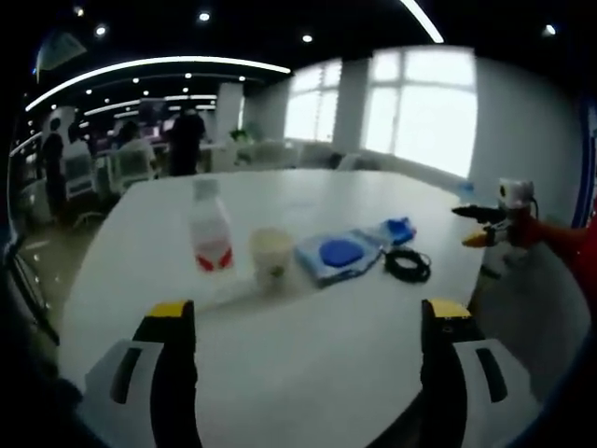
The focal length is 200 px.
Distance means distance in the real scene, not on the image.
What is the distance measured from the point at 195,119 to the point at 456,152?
333.0 cm

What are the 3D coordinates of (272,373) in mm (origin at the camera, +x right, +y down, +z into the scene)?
(-37, 170, 166)

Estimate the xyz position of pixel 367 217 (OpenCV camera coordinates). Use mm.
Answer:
(204, -7, 647)

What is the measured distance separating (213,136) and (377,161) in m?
4.768

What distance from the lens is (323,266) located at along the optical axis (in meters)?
0.353

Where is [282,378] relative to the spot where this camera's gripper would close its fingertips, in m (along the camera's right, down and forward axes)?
(-0.024, 0.122, 0.038)

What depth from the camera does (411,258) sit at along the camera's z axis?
413mm

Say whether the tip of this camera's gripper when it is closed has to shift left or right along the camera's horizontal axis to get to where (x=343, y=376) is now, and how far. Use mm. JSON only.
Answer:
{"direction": "right", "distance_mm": 45}

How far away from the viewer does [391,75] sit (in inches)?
86.62

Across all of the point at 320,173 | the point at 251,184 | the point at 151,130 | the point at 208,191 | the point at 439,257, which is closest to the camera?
the point at 208,191

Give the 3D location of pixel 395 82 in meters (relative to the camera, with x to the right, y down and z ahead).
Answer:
(1.319, -2.006, 2.187)

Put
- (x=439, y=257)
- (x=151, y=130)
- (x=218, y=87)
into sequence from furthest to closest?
(x=218, y=87) → (x=151, y=130) → (x=439, y=257)

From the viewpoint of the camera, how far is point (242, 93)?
15.897 ft

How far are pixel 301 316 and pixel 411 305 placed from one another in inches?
7.44

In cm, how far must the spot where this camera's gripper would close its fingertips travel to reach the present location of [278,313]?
15.8

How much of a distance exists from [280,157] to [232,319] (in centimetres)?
270.2

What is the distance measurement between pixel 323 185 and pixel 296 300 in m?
0.778

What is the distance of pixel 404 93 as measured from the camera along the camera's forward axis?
2.141 metres

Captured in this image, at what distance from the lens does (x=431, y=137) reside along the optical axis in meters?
2.015

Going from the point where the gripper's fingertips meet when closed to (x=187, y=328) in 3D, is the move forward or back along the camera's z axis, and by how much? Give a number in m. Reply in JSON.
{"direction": "back", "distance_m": 0.059}

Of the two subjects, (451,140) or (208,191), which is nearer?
(208,191)

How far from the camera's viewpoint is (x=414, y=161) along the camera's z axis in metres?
2.292

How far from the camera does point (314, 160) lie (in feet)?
9.321

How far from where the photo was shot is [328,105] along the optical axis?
335.0cm

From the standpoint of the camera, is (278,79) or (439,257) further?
(278,79)

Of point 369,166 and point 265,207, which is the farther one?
point 369,166

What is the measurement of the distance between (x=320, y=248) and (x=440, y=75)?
2851 mm
